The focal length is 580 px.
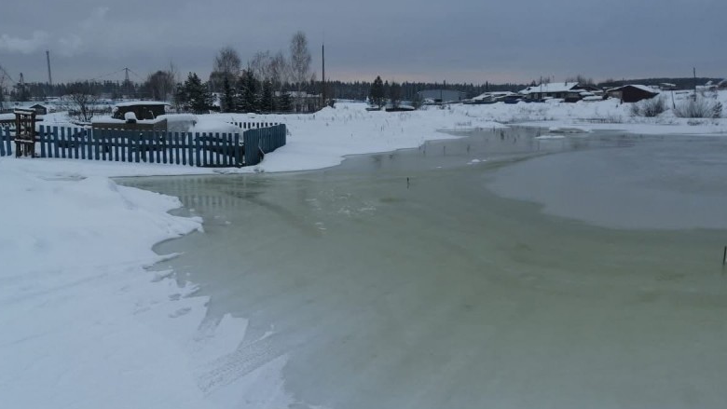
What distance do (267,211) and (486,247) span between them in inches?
185

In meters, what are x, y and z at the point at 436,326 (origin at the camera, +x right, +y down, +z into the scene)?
(0.72, 1.21, 5.80)

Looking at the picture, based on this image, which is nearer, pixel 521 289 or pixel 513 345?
pixel 513 345

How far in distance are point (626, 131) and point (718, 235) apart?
33192mm

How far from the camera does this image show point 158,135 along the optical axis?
1855 cm

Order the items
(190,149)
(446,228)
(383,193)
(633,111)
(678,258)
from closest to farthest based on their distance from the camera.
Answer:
(678,258)
(446,228)
(383,193)
(190,149)
(633,111)

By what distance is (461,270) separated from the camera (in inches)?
303

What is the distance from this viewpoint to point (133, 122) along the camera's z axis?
2167 cm

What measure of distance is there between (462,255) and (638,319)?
2745 mm

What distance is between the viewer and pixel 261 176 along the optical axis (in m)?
16.9

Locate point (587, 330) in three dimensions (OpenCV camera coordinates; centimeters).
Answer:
(220, 124, 577)

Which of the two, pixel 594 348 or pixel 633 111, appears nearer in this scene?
pixel 594 348

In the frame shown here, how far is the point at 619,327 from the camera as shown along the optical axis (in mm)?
5856

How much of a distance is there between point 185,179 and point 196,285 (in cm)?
983

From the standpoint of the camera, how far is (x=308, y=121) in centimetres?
3819

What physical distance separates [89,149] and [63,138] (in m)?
0.95

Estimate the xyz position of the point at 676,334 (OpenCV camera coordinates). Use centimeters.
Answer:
(305, 126, 574)

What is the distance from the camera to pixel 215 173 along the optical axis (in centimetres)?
1728

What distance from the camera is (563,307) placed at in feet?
20.9

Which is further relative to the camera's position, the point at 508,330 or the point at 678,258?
the point at 678,258

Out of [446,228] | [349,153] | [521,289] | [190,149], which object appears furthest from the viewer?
[349,153]

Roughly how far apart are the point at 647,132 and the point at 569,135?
647 centimetres

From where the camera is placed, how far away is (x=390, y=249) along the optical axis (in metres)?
8.74
